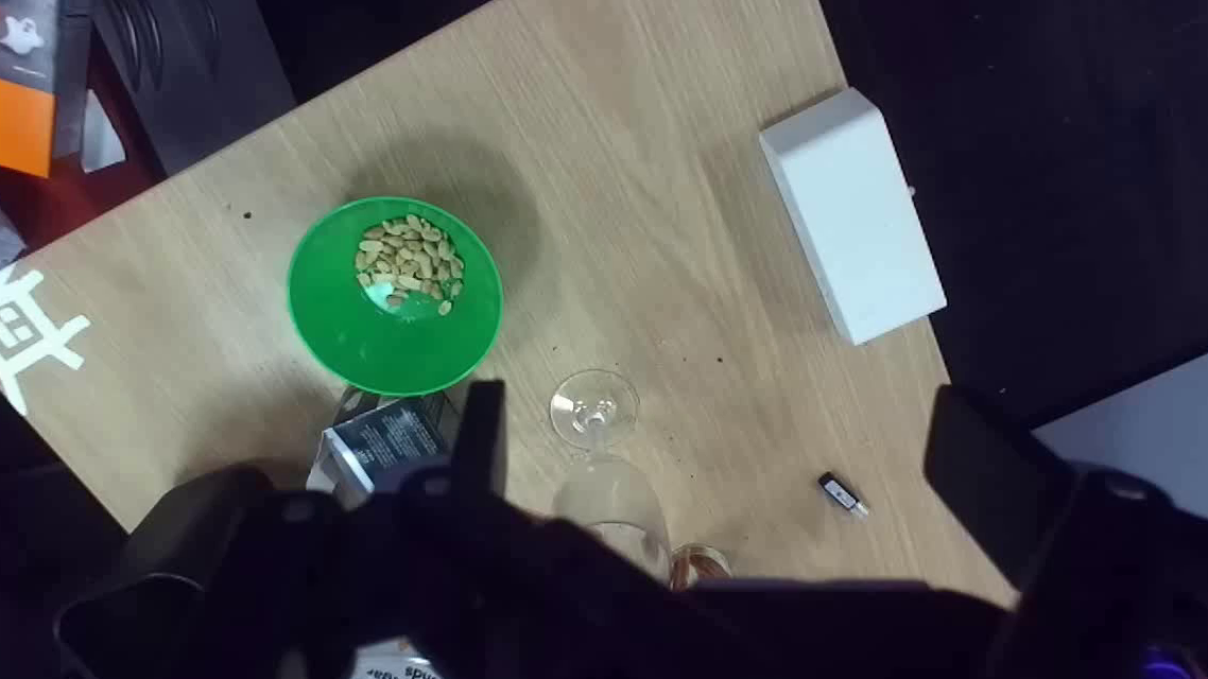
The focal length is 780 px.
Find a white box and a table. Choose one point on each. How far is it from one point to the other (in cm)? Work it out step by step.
White box: at (852, 216), depth ≈ 55.5 cm
Table: at (622, 174), depth ≈ 60.3 cm
Offset across the image ≈ 16.6 cm
Depth offset = 60.3 - 55.5 = 4.8 cm
Total distance = sqrt(offset across the image^2 + depth offset^2) = sqrt(16.6^2 + 4.8^2) = 17.3 cm
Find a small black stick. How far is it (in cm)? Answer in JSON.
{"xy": [839, 492], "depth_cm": 69.3}
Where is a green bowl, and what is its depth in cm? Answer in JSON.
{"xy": [377, 348], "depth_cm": 60.5}
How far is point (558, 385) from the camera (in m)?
0.667
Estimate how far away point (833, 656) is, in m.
0.085
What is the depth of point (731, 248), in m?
0.628
